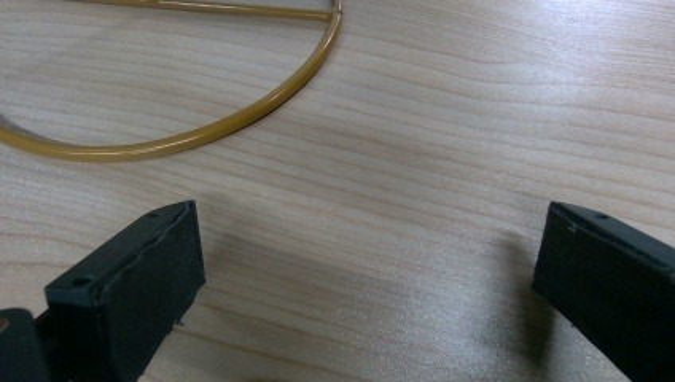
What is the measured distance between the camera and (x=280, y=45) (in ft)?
0.44

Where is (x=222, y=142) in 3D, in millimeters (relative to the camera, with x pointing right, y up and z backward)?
(-37, 16, -112)

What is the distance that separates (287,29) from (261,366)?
0.396 ft

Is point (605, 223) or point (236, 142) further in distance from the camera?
point (236, 142)

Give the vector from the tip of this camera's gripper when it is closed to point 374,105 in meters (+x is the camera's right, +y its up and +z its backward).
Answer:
(0.004, 0.036, -0.007)

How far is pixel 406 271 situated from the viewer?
9.3cm

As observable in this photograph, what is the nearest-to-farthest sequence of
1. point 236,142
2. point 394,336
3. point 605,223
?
point 605,223, point 394,336, point 236,142

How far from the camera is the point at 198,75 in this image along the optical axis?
127 millimetres

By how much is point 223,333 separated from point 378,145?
0.229 feet

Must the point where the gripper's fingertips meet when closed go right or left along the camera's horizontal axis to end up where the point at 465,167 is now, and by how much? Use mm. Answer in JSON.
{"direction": "right", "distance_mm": 31}

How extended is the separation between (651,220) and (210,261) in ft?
0.39

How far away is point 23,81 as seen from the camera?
0.12 m

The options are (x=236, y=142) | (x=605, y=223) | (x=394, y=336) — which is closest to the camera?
(x=605, y=223)

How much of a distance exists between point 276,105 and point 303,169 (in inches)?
1.02

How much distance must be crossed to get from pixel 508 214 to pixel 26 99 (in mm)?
165

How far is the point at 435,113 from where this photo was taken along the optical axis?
0.387 ft

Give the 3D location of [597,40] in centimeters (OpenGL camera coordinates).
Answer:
(10.3, 5.9, -13.6)

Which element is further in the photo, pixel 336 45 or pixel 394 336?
pixel 336 45

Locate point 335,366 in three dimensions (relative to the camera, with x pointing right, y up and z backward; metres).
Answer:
(0.000, -0.042, -0.082)

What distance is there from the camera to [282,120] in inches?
4.59

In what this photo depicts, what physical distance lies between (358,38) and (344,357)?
0.11 metres

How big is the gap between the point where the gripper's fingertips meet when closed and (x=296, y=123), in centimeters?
3.7

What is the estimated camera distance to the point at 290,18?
14.0 centimetres

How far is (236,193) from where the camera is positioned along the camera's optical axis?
0.339ft

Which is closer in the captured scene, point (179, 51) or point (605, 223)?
point (605, 223)

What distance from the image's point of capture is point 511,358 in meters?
0.08

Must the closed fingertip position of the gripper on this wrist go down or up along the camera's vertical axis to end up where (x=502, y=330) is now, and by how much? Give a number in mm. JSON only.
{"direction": "down", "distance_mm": 28}
